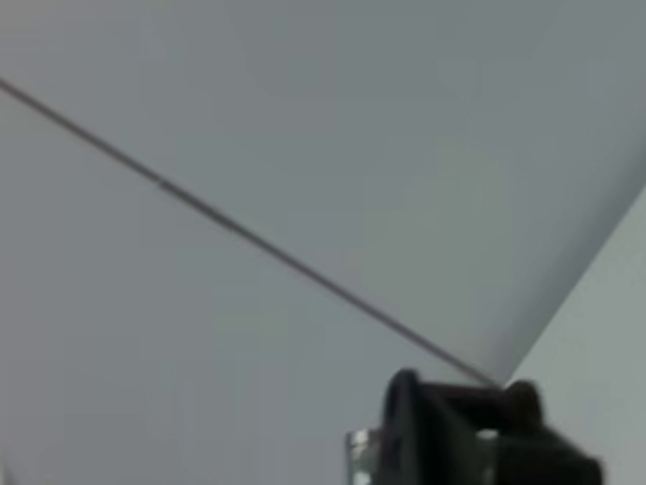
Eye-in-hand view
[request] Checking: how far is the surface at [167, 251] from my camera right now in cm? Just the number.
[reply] 73.3
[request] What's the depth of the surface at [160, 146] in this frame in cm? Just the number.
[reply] 71.7
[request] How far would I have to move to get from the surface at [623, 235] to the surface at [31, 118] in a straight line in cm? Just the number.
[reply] 30.4
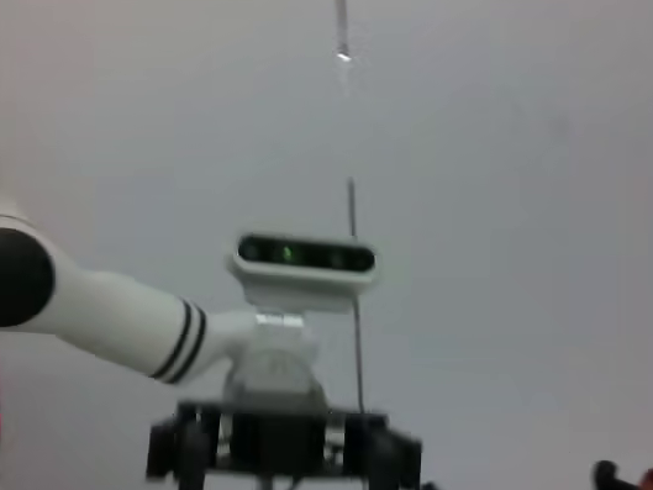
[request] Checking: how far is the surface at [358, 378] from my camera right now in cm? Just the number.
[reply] 85.8
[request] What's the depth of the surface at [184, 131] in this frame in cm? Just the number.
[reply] 83.5
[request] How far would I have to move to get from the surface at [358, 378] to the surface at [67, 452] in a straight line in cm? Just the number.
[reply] 33.5
